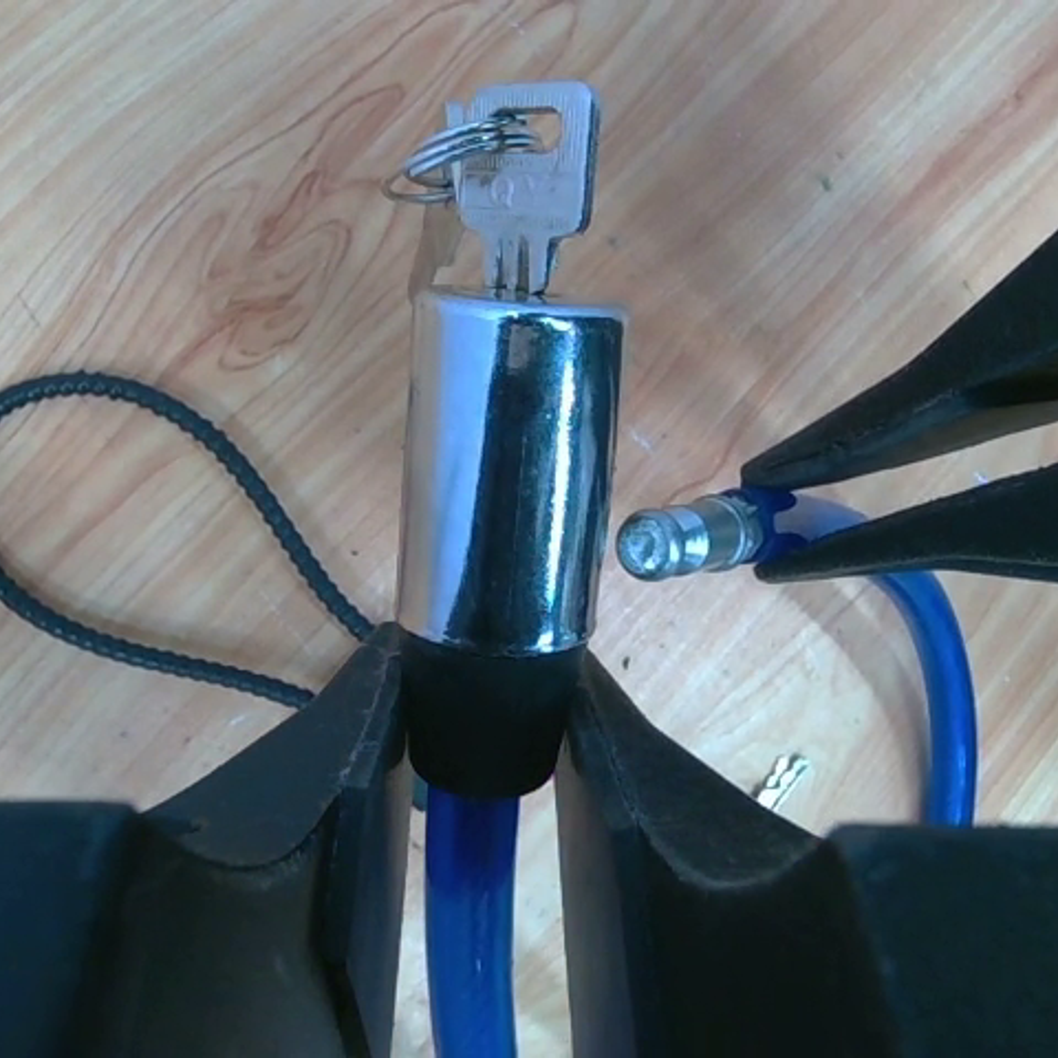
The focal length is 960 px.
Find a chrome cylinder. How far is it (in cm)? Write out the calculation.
Location: (512, 419)
Edge pixels: (490, 652), (519, 303)
Span in the image = sqrt((519 - 490)**2 + (652 - 303)**2) = 350 px
Physical span ~ 3.9 cm
Distance = focal length * physical span / span in the image = 960 * 3.9 / 350 = 10.7 cm
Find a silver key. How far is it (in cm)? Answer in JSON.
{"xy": [525, 188], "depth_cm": 10.6}
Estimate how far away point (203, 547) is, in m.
0.232
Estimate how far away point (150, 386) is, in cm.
22.7
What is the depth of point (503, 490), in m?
0.104
